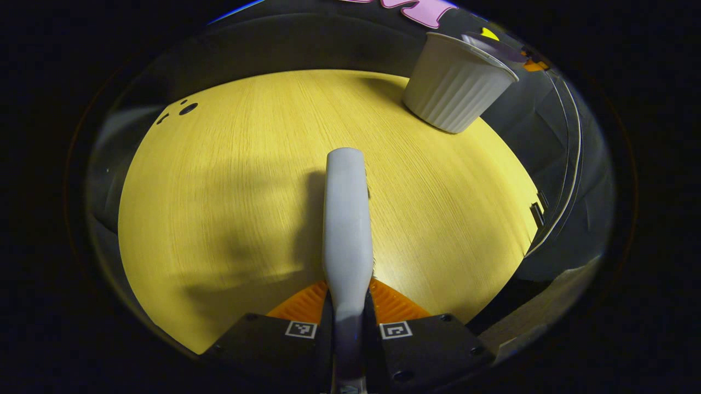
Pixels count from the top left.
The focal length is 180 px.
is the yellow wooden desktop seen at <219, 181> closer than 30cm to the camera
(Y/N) Y
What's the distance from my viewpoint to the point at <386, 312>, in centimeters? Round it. 9cm
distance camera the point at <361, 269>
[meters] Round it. 0.12m
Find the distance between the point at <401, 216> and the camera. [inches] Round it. 9in
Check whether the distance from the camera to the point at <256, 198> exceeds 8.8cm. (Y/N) Y
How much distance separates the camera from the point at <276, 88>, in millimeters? 315mm
